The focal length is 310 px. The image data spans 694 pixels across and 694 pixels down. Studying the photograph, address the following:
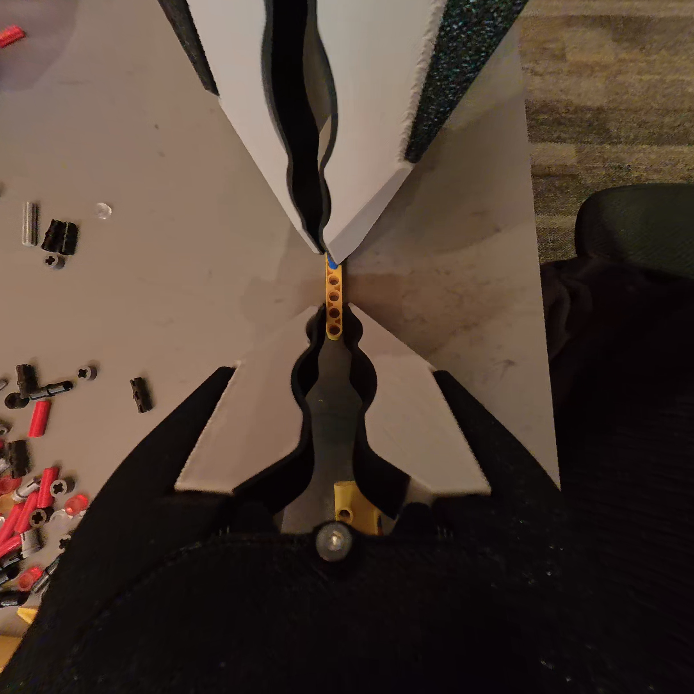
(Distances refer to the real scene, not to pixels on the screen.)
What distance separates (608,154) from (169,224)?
54.10 inches

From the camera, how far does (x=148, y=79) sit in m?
0.17

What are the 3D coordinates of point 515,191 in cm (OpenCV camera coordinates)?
(8.8, -8.2, 16.6)

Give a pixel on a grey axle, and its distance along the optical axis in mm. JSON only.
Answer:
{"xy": [29, 223], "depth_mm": 152}

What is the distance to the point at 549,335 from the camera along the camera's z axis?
251 millimetres

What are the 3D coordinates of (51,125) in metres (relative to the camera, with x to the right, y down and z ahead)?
(-0.161, -0.121, 0.164)

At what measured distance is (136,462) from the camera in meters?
0.07

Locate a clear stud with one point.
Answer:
(103,210)

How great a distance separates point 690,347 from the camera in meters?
0.17

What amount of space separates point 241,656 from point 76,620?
0.088 ft

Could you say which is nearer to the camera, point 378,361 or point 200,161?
point 378,361

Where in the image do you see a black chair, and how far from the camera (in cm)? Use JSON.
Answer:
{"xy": [645, 231], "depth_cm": 25.9}

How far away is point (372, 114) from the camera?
7.1 cm

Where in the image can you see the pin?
(332, 268)

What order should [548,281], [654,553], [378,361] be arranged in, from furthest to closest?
1. [548,281]
2. [654,553]
3. [378,361]

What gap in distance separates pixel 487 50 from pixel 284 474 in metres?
0.09

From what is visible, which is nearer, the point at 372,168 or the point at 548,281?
the point at 372,168

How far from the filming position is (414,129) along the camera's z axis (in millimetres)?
70

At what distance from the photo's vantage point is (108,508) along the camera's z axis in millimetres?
59

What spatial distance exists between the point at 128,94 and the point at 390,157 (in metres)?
0.18

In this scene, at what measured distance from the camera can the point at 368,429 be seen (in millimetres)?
78

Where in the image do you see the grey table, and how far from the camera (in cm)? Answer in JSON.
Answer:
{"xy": [167, 292], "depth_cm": 15.2}
